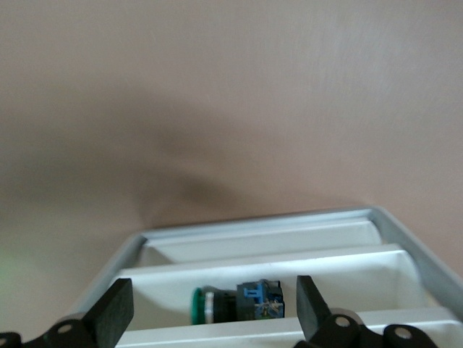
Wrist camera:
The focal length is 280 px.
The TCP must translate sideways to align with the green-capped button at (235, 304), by 1 centimeter to the right.
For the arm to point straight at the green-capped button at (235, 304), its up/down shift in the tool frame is 6 centimeters down.
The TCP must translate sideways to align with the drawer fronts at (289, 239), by 7 centimeters to the right.
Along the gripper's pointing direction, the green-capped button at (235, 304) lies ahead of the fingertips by 8 centimeters.
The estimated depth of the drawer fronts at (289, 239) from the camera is 31 centimeters.
